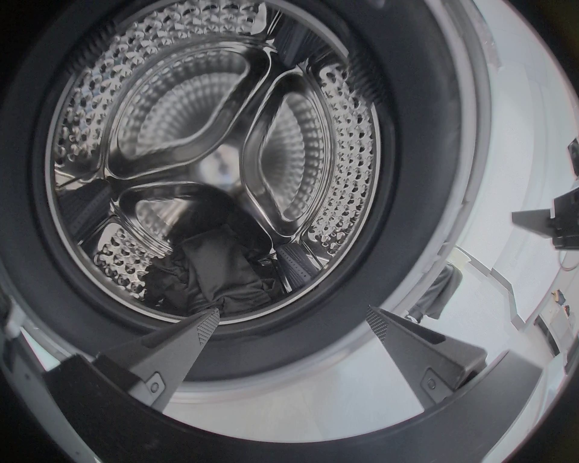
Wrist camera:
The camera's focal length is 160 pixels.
How far into the scene is the steel drum seen at <198, 120>, counting from the camera? (Unit: cm)
Answer:
21.6 centimeters
how much further is the point at <309, 162> than the dark garment seen at <211, 276> from the cam
(Unit: cm)
Answer:
13.8 centimeters
Camera distance of the point at <384, 168>? (Unit: cm)
Answer:
12.7 centimeters
Next: depth of the point at <358, 167> minus depth of the point at <202, 294>. (Unit: cm)
Answer:
8.7 centimeters
Is it the case that the point at <273, 166> is closer to the camera than the point at <418, 181>?
Answer:
no
From this vantage point, how far off is the point at <343, 132>? (Unit: cm)
Answer:
28.0 centimeters
